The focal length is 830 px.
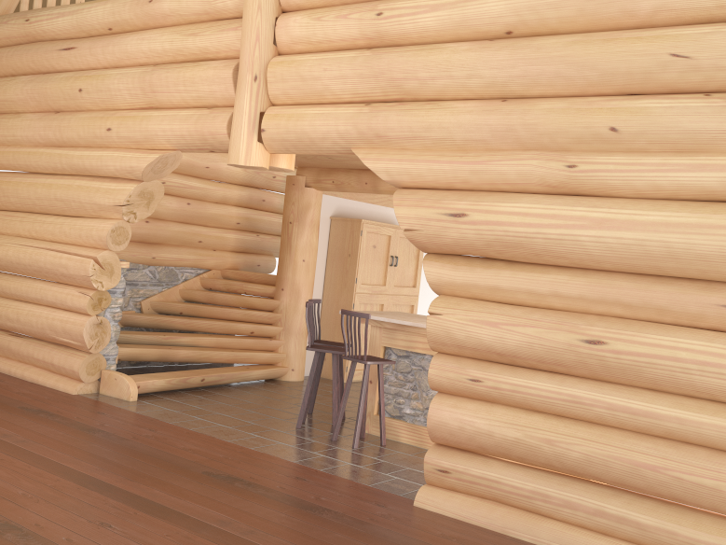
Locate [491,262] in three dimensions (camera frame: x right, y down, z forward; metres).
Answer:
(0.99, -0.08, 6.41)

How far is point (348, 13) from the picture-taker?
285 inches

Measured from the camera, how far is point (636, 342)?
5.57 meters

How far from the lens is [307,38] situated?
24.7 ft

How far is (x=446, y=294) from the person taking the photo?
6624 millimetres

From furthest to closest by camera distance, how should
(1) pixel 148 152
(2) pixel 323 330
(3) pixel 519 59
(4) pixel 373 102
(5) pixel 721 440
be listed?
(2) pixel 323 330 → (1) pixel 148 152 → (4) pixel 373 102 → (3) pixel 519 59 → (5) pixel 721 440

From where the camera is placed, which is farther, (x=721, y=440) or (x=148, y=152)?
(x=148, y=152)

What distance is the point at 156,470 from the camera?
653 centimetres

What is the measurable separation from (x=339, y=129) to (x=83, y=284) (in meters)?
3.83

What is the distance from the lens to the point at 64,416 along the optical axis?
8.00 m

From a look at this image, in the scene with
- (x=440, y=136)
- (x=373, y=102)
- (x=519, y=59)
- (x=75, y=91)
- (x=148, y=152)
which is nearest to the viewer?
(x=519, y=59)

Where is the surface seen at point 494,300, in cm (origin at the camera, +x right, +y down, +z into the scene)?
(101, 21, 637)

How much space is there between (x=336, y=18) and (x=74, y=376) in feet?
16.1

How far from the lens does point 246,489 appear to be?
6.32m

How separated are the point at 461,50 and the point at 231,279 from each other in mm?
6814

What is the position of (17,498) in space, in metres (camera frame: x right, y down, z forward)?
(-2.32, 1.52, 5.50)

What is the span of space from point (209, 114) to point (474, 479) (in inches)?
171

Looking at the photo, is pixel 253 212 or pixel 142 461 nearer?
pixel 142 461

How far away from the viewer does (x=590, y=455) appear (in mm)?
5680

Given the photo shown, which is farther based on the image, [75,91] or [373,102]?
[75,91]

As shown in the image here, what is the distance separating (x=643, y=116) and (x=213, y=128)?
4.14 m

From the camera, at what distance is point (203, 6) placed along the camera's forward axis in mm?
8291

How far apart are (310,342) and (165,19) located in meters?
3.77
